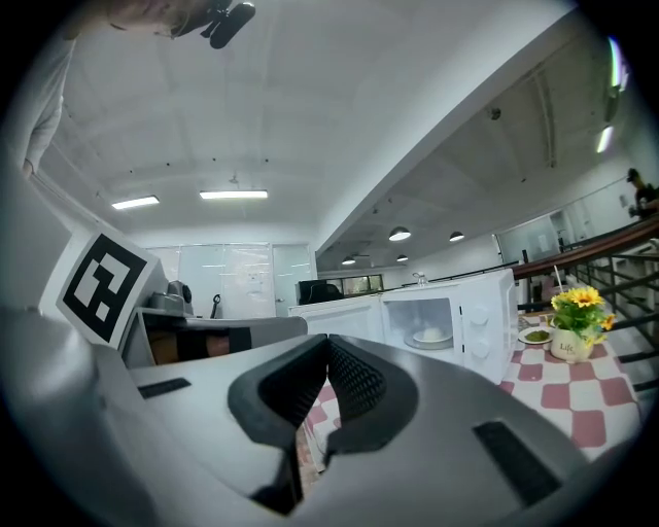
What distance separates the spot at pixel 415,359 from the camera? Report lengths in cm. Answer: 6.6
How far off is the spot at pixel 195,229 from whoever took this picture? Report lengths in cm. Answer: 312.3
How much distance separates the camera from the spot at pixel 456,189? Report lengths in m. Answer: 3.062
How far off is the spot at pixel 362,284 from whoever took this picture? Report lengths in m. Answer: 5.760
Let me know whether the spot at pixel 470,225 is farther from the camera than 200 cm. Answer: yep
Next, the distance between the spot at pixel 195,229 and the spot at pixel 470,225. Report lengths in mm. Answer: 7625
